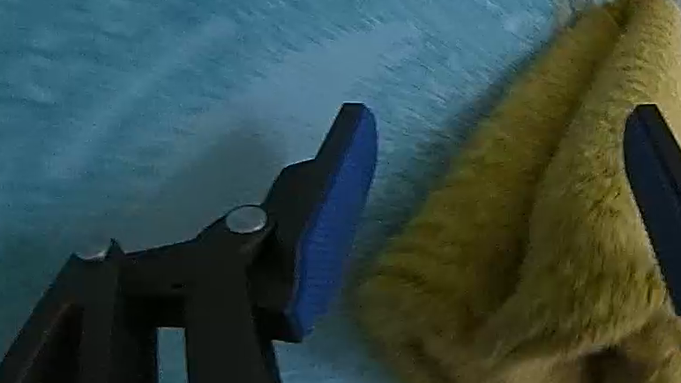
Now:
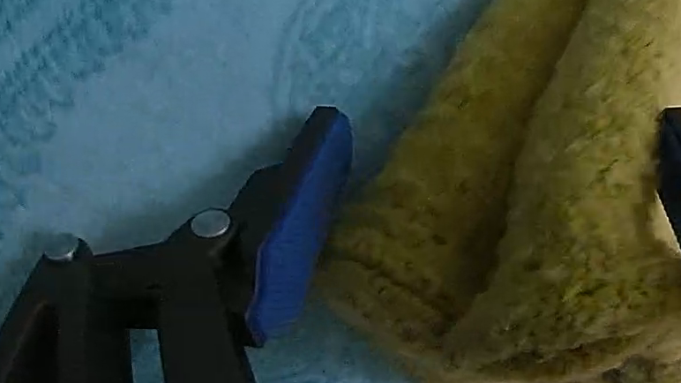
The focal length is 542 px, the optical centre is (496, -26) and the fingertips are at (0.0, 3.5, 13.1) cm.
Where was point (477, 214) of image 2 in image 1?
[494, 246]
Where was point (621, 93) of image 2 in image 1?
[610, 154]
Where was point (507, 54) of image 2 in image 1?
[515, 137]
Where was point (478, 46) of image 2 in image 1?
[491, 130]
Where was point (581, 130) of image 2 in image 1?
[581, 178]
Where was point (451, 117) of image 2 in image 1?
[471, 179]
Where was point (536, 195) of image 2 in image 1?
[552, 220]
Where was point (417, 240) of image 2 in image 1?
[447, 260]
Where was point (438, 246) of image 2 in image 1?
[464, 266]
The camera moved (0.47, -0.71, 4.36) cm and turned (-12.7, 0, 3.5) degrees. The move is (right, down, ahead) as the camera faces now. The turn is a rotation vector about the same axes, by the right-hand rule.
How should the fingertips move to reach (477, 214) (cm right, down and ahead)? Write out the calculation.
Same point in image 1: (494, 246)
Lens distortion: too large to triangulate
Estimated depth ≈ 12.4 cm
Right of the camera ≈ -0.5 cm
Down from the camera ≈ 5.9 cm
Offset = (right, down, depth) − fingertips = (-0.5, 5.9, 12.4) − (0.0, 3.5, 13.1) = (-0.5, 2.4, -0.7) cm
If I closed now, would that point be between the fingertips? no
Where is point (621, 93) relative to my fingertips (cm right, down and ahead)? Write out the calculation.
Same point in image 1: (610, 154)
Lens distortion: too large to triangulate
Estimated depth ≈ 12.5 cm
Right of the camera = (x − centre x) × depth ÷ focal length = (621 − 496) × 12.5 ÷ 542 = 2.9 cm
Down from the camera = (y − centre y) × depth ÷ focal length = (93 − (-26)) × 12.5 ÷ 542 = 2.7 cm
Offset = (right, down, depth) − fingertips = (2.9, 2.7, 12.5) − (0.0, 3.5, 13.1) = (2.9, -0.8, -0.6) cm
If I closed now, would that point be between the fingertips? maybe
